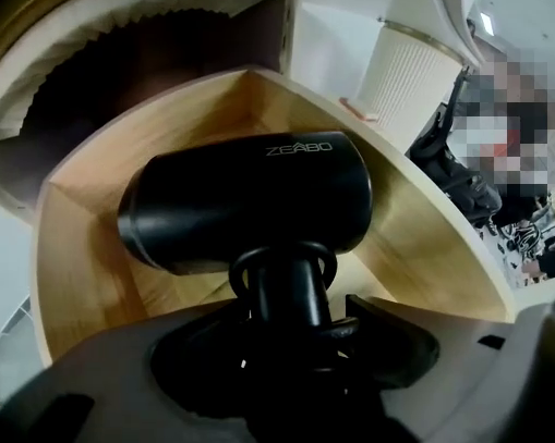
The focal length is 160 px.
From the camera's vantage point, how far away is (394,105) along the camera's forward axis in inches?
15.10

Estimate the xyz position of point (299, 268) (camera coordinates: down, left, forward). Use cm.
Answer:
(2.8, -1.3, 9.6)

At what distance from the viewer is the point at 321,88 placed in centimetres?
45.4

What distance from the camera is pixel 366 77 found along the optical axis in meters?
0.41

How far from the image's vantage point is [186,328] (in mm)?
77

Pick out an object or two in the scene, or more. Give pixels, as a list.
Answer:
- black hair dryer (248, 207)
- open wooden drawer (73, 257)

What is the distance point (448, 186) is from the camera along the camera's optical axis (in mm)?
692

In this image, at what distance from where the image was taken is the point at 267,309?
93 millimetres

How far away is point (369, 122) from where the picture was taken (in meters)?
0.44

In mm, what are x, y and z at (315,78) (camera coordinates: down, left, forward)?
(-463, -112, 418)

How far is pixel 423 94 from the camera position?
30.8 centimetres
